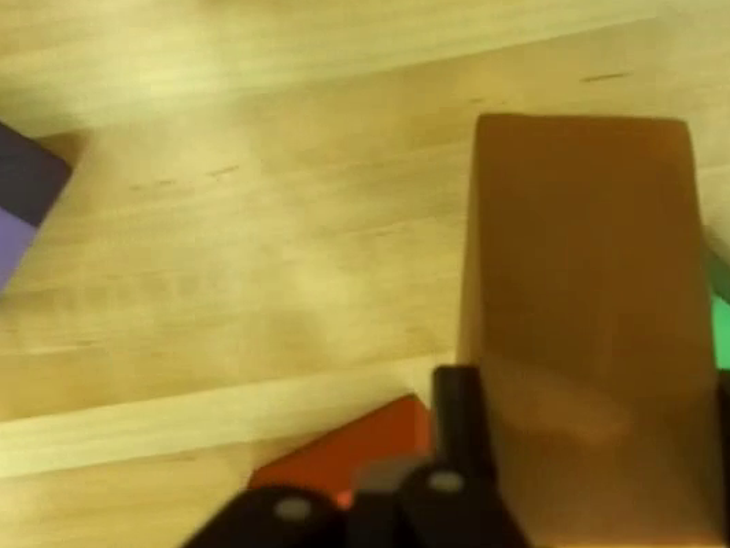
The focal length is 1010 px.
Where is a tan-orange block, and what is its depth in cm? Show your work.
Position in the image: (587, 301)
Edge pixels: (572, 118), (599, 544)
Apparent span = √((599 − 572)² + (544 − 118)²) = 427 px
Physical span ≈ 7.1 cm
Distance = focal length × physical span / apparent span = 1010 × 7.1 / 427 = 16.8 cm
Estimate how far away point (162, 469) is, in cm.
38.7
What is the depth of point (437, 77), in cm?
29.6
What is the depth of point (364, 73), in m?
0.30
